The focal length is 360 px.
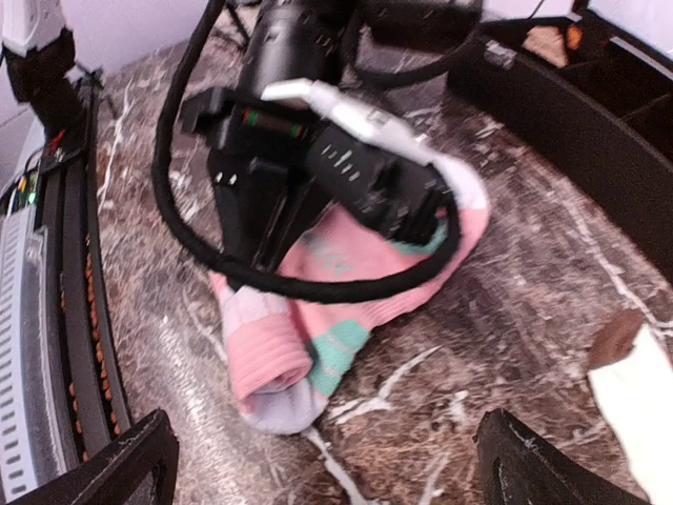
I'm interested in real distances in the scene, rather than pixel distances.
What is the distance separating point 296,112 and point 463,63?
25.0cm

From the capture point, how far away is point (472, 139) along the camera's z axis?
0.981 ft

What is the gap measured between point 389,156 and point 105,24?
660mm

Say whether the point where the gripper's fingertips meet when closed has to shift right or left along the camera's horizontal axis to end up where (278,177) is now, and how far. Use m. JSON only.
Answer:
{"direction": "left", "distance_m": 0.023}

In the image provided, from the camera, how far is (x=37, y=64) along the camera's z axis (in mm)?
262

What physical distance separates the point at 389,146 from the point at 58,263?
290 millimetres

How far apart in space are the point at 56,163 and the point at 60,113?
2.86 inches

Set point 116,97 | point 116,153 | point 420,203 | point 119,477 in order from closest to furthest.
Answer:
point 119,477 < point 420,203 < point 116,153 < point 116,97

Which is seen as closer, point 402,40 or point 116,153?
point 402,40

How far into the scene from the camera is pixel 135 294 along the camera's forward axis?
22.8 centimetres

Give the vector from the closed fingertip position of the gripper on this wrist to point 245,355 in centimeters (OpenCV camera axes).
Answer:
(-3.8, -0.5, 6.6)

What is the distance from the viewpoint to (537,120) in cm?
26.5

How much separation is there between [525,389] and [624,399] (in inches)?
2.65

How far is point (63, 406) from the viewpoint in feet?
0.589

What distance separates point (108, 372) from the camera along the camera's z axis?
0.195 metres

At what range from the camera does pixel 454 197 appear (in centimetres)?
11.7

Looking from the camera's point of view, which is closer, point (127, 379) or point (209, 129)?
point (209, 129)

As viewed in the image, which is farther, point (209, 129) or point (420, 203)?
point (209, 129)

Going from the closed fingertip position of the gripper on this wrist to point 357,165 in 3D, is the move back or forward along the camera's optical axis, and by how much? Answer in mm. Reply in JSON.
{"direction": "forward", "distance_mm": 20}

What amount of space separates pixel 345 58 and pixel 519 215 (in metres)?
0.173

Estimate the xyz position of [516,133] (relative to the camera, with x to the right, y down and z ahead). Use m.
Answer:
(0.180, -0.114, 0.296)

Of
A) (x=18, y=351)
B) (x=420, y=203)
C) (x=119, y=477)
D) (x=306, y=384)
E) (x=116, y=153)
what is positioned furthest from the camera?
(x=116, y=153)

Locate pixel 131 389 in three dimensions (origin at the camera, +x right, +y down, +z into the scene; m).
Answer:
(-0.120, 0.084, 0.189)

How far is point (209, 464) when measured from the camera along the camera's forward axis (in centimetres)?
16.4

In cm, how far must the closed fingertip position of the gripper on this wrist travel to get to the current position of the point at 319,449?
8.9

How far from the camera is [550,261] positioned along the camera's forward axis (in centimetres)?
22.0

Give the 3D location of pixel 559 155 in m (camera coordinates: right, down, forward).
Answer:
(0.203, -0.085, 0.261)
